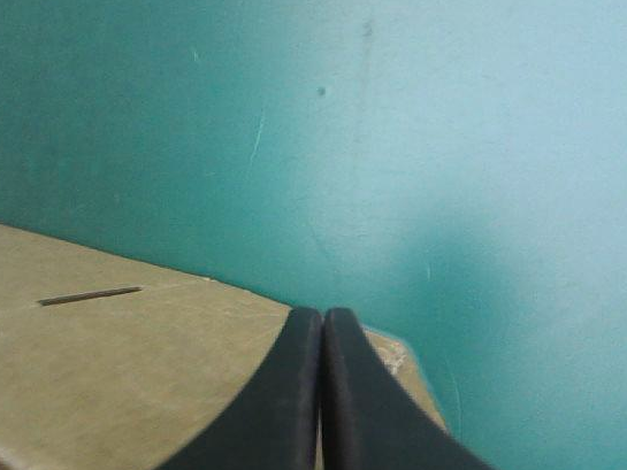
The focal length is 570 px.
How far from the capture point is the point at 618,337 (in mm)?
257

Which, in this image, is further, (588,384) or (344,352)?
(588,384)

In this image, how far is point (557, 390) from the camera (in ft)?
0.864

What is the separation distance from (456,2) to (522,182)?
9.4cm

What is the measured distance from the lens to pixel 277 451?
71 mm

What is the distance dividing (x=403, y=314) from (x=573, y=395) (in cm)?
8.2

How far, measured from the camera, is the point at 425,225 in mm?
278

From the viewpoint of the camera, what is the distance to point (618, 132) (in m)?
0.257

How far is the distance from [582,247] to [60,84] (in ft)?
0.960

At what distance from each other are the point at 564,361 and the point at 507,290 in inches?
1.53

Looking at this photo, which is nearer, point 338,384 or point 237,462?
point 237,462

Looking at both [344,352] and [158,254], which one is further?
[158,254]

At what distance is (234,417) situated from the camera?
0.261ft

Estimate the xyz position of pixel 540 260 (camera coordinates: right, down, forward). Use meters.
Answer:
(0.105, 0.012, 0.265)

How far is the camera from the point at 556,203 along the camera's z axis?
0.865 feet

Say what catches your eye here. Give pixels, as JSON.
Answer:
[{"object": "board", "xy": [88, 353]}]

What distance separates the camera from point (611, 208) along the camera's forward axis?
25.8 cm

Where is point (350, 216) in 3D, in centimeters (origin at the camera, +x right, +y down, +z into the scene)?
(1.9, -0.9, 28.7)
